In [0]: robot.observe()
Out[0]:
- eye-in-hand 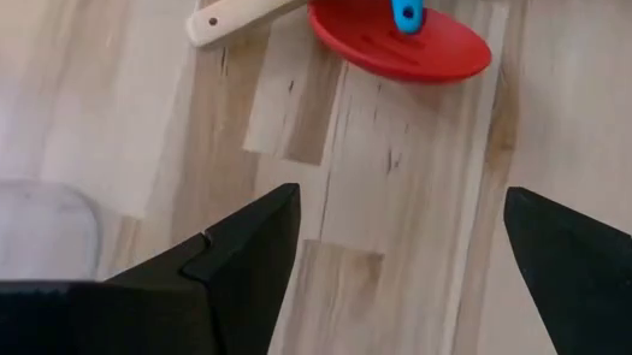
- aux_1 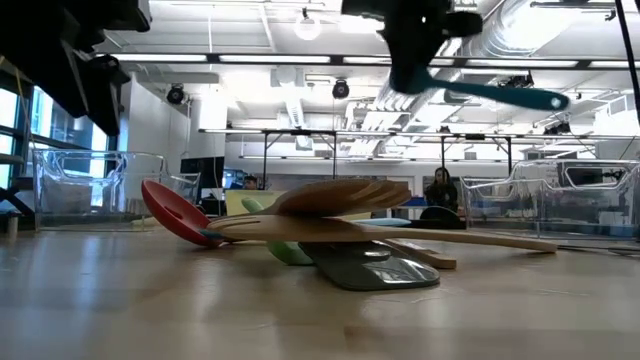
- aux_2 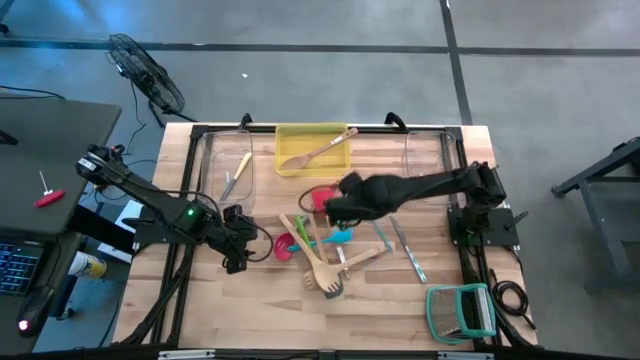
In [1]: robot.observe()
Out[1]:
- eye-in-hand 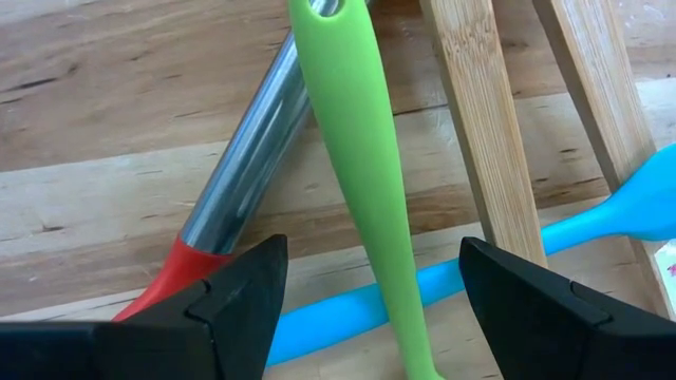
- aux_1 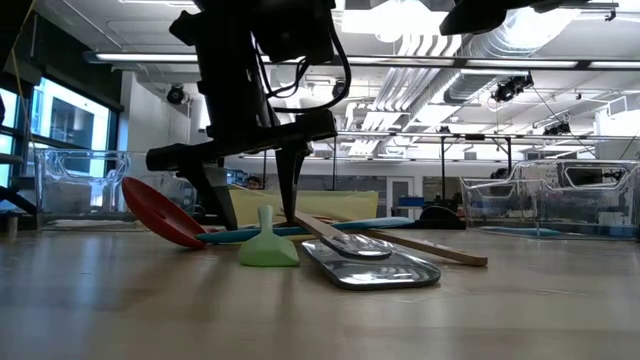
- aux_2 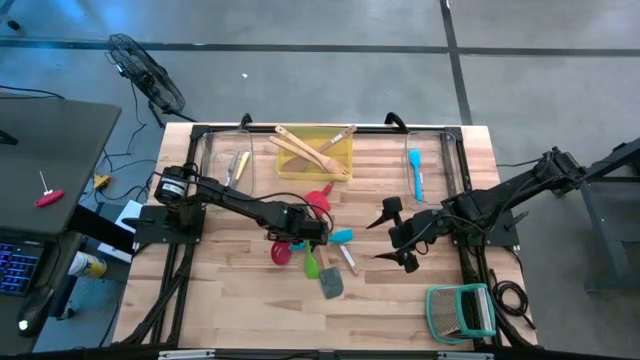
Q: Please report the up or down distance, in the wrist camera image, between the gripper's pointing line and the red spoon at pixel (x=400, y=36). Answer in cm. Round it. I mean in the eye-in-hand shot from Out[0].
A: 4 cm up.
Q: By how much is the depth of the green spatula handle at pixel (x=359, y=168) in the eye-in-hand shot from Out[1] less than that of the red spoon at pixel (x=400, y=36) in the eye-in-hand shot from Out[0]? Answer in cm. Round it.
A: 13 cm.
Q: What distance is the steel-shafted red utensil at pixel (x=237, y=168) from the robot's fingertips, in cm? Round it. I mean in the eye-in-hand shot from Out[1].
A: 5 cm.
